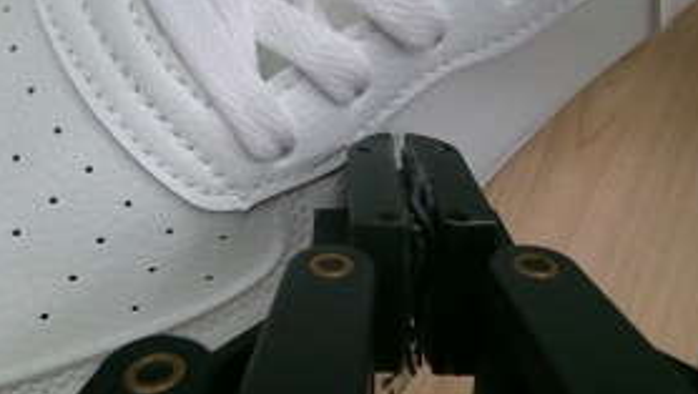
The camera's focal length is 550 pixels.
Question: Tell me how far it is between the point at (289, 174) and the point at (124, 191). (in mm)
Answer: 31 millimeters

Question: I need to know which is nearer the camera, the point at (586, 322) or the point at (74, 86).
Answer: the point at (586, 322)

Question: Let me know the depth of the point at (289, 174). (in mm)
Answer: 103 millimeters

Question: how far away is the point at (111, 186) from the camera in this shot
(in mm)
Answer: 101 millimeters

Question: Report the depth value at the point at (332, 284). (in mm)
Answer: 68 millimeters

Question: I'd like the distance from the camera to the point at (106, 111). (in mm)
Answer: 100 millimeters

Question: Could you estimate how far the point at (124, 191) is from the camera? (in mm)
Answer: 101 millimeters

